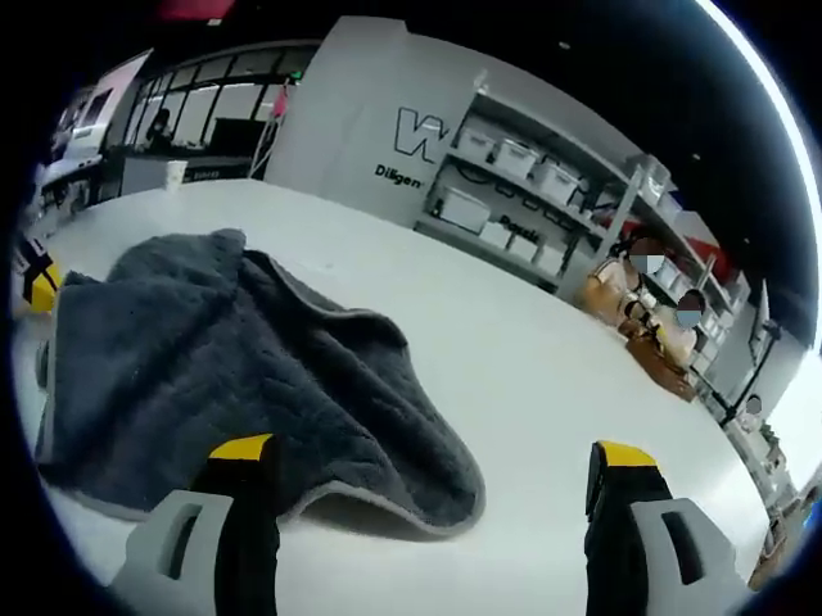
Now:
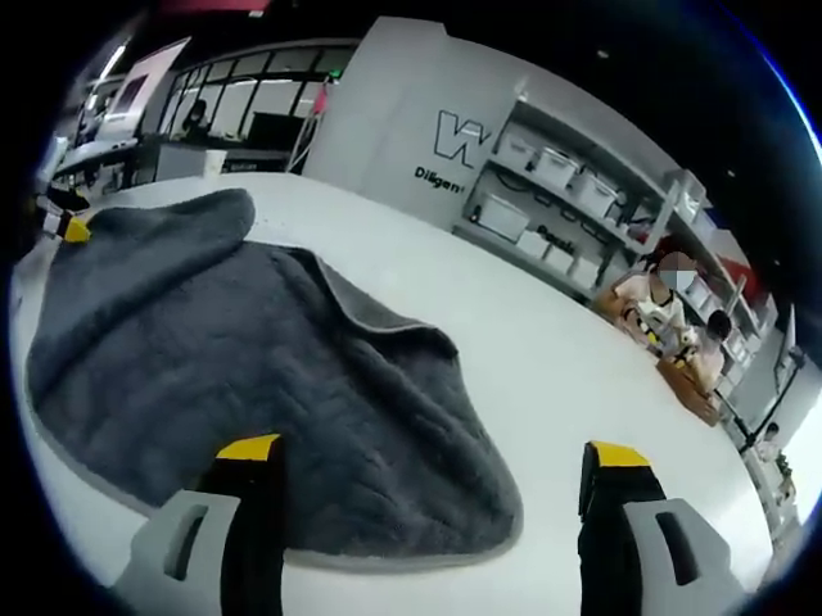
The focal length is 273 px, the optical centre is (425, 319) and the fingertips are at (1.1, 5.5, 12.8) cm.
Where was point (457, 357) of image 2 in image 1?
[407, 348]
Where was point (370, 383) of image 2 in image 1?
[332, 370]
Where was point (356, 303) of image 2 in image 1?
[311, 297]
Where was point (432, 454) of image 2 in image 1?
[389, 436]
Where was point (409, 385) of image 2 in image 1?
[364, 368]
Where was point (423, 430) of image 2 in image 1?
[381, 412]
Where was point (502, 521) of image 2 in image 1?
[465, 499]
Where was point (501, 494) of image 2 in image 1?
[461, 471]
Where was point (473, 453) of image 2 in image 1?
[429, 433]
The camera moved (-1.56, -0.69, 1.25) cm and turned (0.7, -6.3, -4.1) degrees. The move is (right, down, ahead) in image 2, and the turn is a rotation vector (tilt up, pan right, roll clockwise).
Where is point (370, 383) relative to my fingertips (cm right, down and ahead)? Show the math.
In image 1: (332, 370)
Lens distortion: too large to triangulate
Estimated depth ≈ 19.5 cm
Right of the camera ≈ -4.1 cm
Down from the camera ≈ 4.7 cm
From the fingertips = (right, down, depth) - fingertips = (-4.1, 4.7, 19.5) - (1.1, 5.5, 12.8) = (-5.2, -0.8, 6.7) cm
Is that point where the fingertips would close? no
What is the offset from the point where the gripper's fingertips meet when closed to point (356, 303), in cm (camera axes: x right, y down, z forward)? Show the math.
In image 1: (311, 297)
Lens distortion: small
Without the rotation = (311, 297) rotated by (-0.7, 6.3, 4.1) degrees = (347, 294)
Shift in x = 347 - 356 = -9 px, too small to triangulate
Estimated depth ≈ 24.6 cm
Right of the camera ≈ -6.4 cm
Down from the camera ≈ -1.5 cm
From the fingertips = (right, down, depth) - fingertips = (-6.4, -1.5, 24.6) - (1.1, 5.5, 12.8) = (-7.5, -7.0, 11.8) cm
Is that point where the fingertips would close? no
